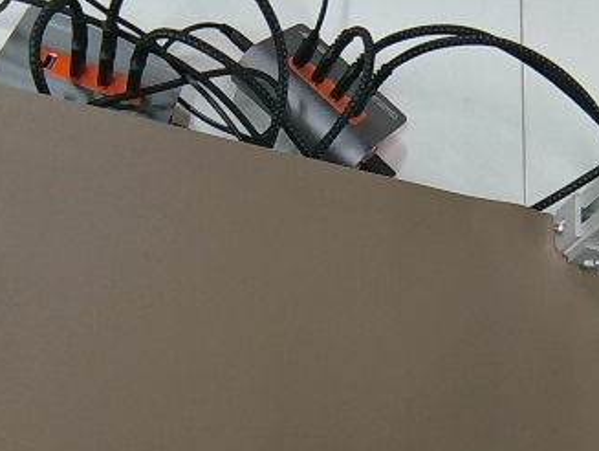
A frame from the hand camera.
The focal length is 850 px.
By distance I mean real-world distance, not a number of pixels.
Question: Please determine how far apart pixel (561,283) and pixel (480,22) are.
Answer: About 254 mm

Question: Please determine how far apart pixel (325,411) and pixel (337,63) are.
Answer: About 245 mm

Question: Please determine how far apart pixel (43,338) and pixel (583,46) are.
Answer: About 465 mm

Question: What is the depth value of pixel (43,338)?
Answer: About 357 mm

Question: For this image, determine the depth of pixel (337,63).
Answer: About 537 mm

